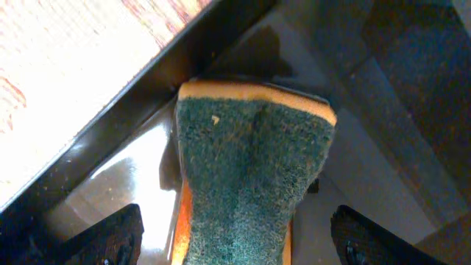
Prompt: To aim at the green-and-orange sponge, where should the TCP go, across and up or down?
a. 5 millimetres right and 23 millimetres up b. 5 millimetres right and 23 millimetres down
Response: a.

Prompt: What depth would a depth sensor at the camera report for the green-and-orange sponge?
a. 165 millimetres b. 82 millimetres
Response: b.

